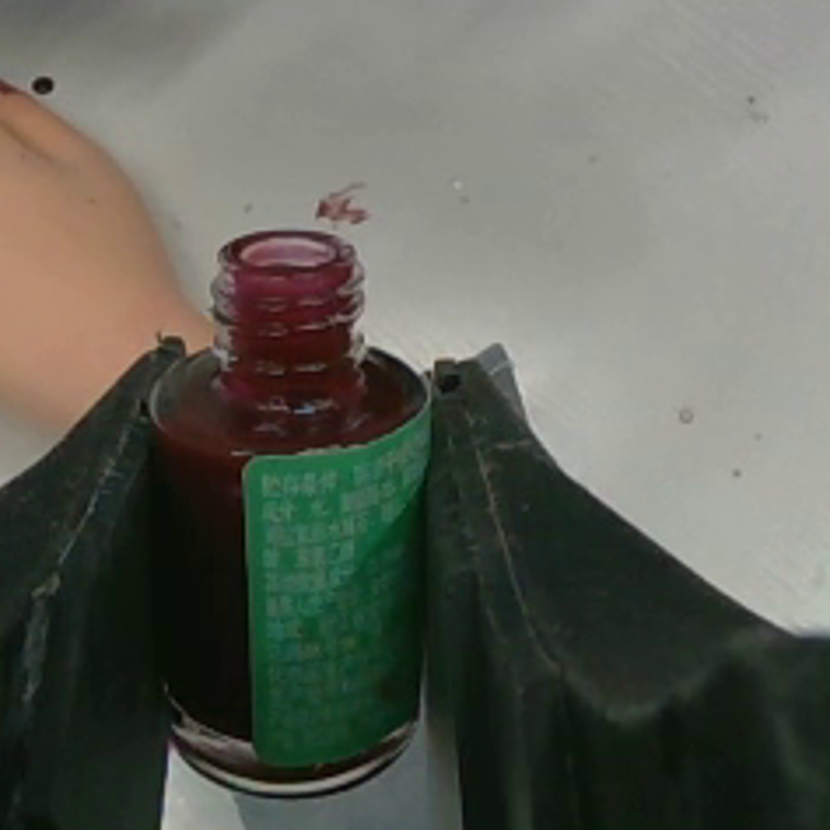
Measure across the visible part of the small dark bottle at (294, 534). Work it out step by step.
Real size ~ 4.8 cm
Edge pixels: (282, 232), (305, 792)
Size in pixels = sqrt((305 - 282)**2 + (792 - 232)**2) = 560 px
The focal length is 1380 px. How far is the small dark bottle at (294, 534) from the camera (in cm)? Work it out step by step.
Distance = focal length * real size / size in pixels = 1380 * 4.8 / 560 = 11.8 cm
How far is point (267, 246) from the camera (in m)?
0.119
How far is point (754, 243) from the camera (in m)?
0.423
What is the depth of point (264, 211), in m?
0.413
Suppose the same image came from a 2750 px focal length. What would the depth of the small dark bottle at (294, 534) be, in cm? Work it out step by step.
Distance = focal length * real size / size in pixels = 2750 * 4.8 / 560 = 23.6 cm
